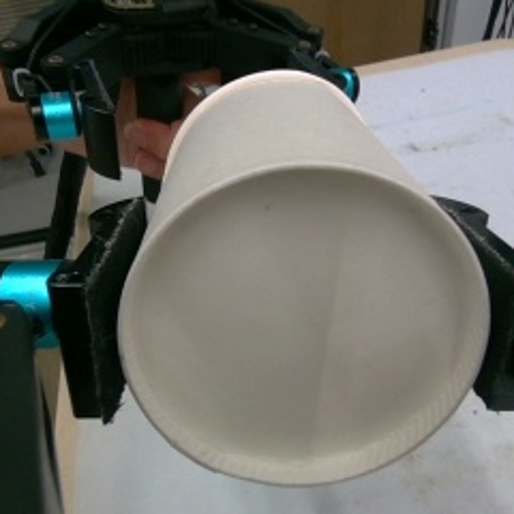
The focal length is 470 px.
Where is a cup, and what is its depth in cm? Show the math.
Pixel: (296, 290)
Endpoints: (148, 415), (416, 182)
Apparent size = √((416 − 148)² + (415 − 182)²) = 355 px
True size ≈ 5.8 cm
Distance from the camera = focal length × true size ÷ apparent size = 470 × 5.8 ÷ 355 = 7.7 cm
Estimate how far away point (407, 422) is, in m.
0.083
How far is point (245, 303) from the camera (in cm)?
7.6
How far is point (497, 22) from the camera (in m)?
1.097
